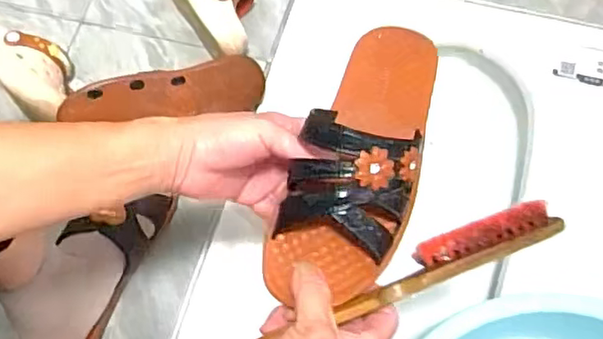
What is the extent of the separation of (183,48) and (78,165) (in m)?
0.43

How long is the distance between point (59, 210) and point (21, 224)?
0.90 inches

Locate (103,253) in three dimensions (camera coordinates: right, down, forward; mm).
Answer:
(-197, 83, 603)

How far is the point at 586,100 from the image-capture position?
71.9 cm

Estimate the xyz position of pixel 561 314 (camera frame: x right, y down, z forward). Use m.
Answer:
(0.244, 0.136, 0.570)

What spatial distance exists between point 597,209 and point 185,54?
1.760ft

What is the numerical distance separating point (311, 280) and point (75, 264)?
287mm

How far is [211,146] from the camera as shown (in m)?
0.41

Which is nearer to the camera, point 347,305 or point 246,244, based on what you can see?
point 347,305

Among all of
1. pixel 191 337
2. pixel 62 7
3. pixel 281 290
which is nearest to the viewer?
pixel 281 290

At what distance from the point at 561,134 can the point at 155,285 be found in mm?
500

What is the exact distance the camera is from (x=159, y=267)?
2.194 feet

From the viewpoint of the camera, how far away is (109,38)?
784mm

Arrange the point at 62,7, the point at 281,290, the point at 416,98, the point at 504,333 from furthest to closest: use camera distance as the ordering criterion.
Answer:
1. the point at 62,7
2. the point at 504,333
3. the point at 416,98
4. the point at 281,290

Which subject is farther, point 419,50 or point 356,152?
point 419,50

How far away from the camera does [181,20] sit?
792 millimetres

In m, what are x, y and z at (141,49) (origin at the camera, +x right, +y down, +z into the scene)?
(-0.205, -0.154, 0.778)

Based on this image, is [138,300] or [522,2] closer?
[138,300]

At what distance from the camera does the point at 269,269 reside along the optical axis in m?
0.41

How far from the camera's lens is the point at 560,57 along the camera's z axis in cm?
73.1

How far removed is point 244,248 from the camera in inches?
26.39

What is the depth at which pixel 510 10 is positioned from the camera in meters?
0.77

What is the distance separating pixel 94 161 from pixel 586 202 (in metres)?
0.58
